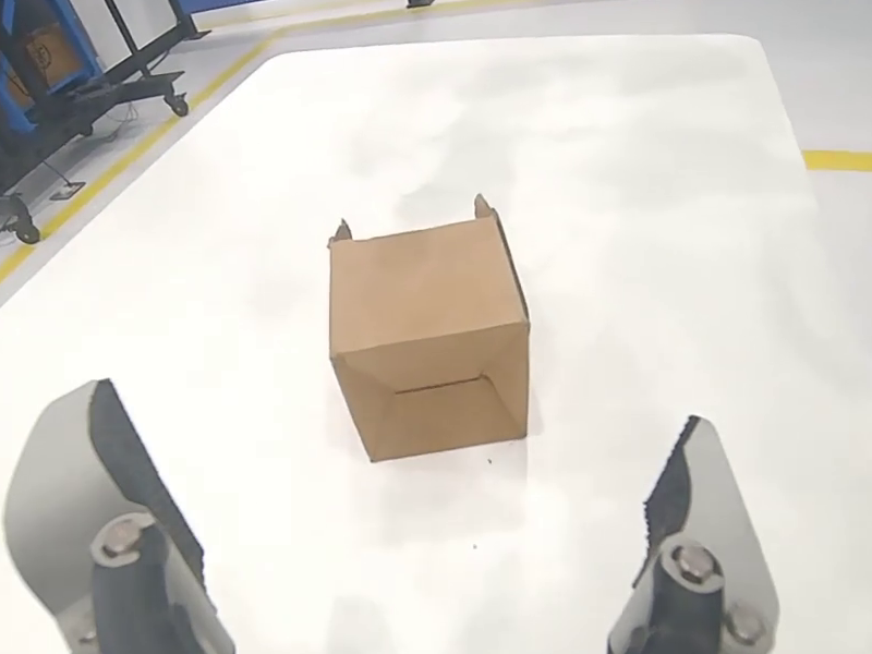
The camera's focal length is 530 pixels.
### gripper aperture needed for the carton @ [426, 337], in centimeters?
7.9 centimeters.

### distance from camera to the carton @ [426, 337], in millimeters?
204 millimeters.

